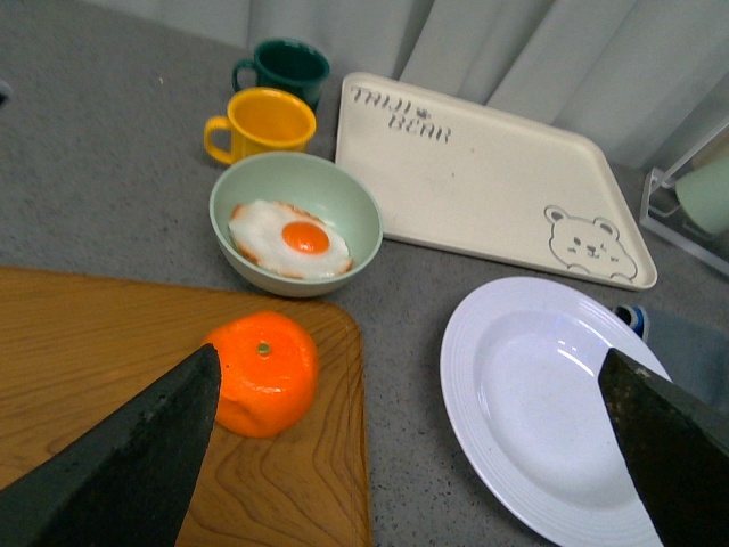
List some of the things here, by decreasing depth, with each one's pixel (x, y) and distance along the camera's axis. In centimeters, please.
light green cup: [703, 193]; 52.6 cm
white bear tray: [441, 171]; 52.3 cm
dark green mug: [295, 67]; 48.5 cm
yellow mug: [259, 119]; 41.3 cm
green bowl: [318, 186]; 39.9 cm
white plate: [522, 358]; 38.8 cm
fried egg: [286, 239]; 36.4 cm
wooden cutting board: [74, 349]; 28.3 cm
orange persimmon: [269, 362]; 25.5 cm

